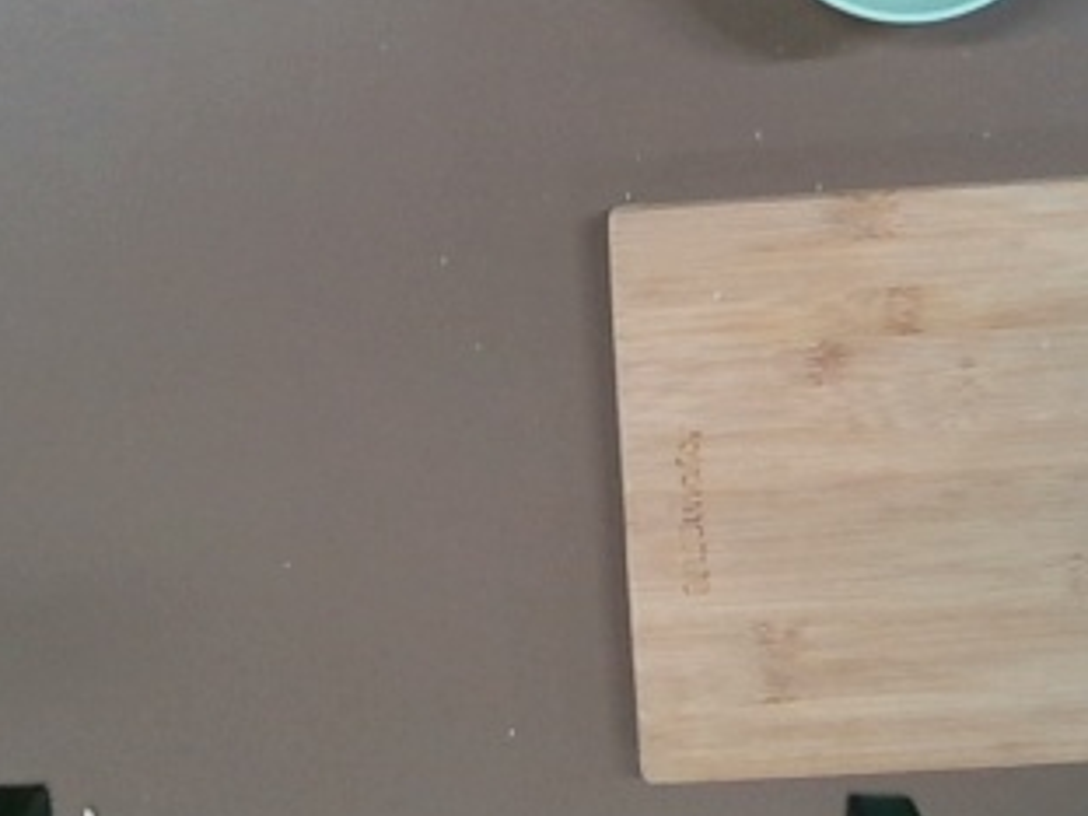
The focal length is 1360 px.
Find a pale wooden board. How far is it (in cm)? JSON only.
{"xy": [928, 450], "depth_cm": 52.2}
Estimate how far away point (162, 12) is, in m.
0.510
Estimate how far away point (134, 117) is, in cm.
51.8
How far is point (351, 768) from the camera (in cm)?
57.3
